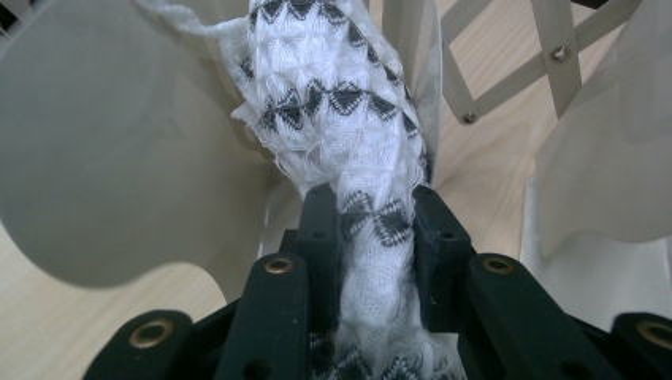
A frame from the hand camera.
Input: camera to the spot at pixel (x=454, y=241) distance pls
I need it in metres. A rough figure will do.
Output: 0.07 metres
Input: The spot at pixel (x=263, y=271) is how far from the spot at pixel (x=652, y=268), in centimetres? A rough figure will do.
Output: 26 centimetres
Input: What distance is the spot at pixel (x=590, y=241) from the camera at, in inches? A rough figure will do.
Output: 9 inches
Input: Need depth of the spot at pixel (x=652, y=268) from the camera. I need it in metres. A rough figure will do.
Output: 0.21 metres
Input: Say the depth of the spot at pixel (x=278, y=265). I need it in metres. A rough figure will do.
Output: 0.07 metres
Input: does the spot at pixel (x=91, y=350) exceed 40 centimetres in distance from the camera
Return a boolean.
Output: false
